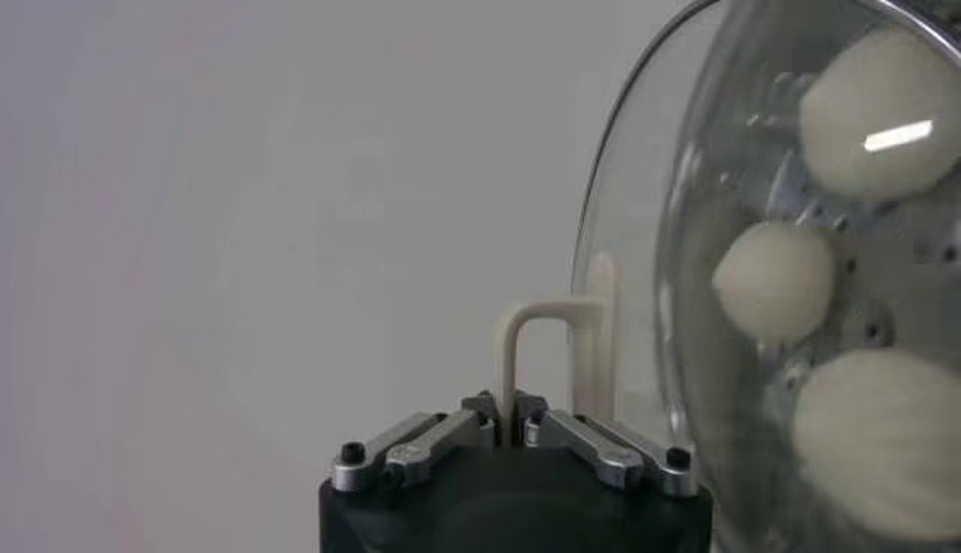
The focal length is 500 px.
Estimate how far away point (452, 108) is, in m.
0.518
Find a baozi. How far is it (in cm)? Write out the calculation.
Location: (774, 277)
Endpoints: (743, 330), (814, 231)
Apparent size = sqrt((814 - 743)^2 + (330 - 231)^2) = 122 px
Physical size ≈ 6.7 cm
Distance = focal length * physical size / apparent size = 500 * 6.7 / 122 = 27.5 cm
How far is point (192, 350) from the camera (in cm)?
51.7
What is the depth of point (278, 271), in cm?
52.0
